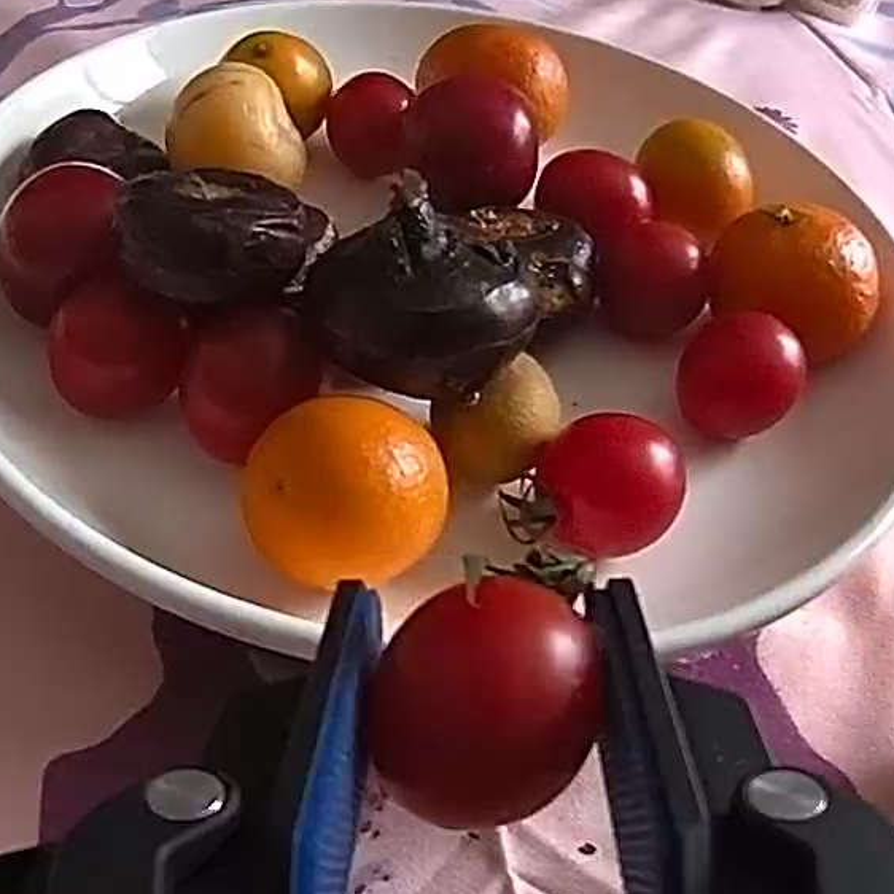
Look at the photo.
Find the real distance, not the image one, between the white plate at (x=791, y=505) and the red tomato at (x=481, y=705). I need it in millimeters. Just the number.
126
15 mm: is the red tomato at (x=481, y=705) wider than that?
yes
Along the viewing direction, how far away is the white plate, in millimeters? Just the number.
206
